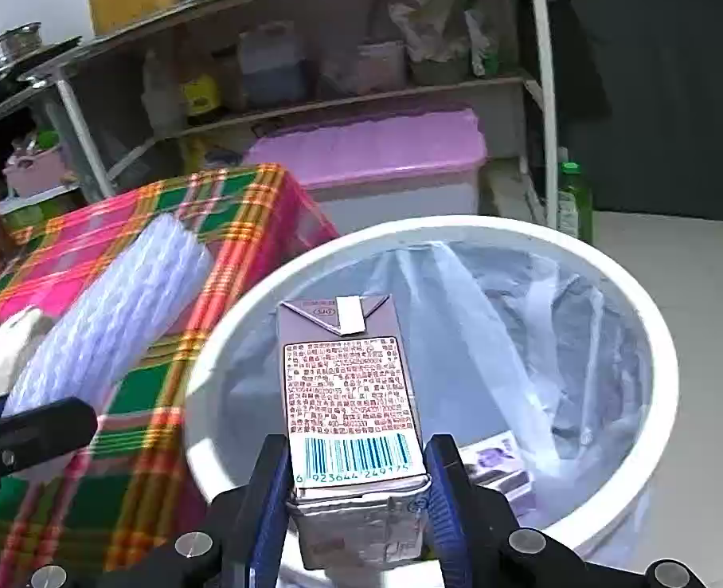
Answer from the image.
Query: How far into the scene is the point at x=342, y=75, counting from the camera?
Result: The camera sees the point at x=342, y=75 at a depth of 112.0 cm.
Query: Depth difference? the point at x=528, y=178 vs. the point at x=533, y=394.
Result: The point at x=528, y=178 sits deeper in the scene than the point at x=533, y=394, by 97.0 cm.
Query: quick q: the point at x=401, y=499 under 5 cm from the cam?
Result: No
Query: How far is the point at x=401, y=499 away from the point at x=528, y=178?
Result: The distance separating the point at x=401, y=499 and the point at x=528, y=178 is roughly 133.0 cm.
Query: hey which is further back, the point at x=434, y=364 or the point at x=67, y=163
Result: Between the point at x=67, y=163 and the point at x=434, y=364, the one that lies farther from the camera is the point at x=67, y=163.
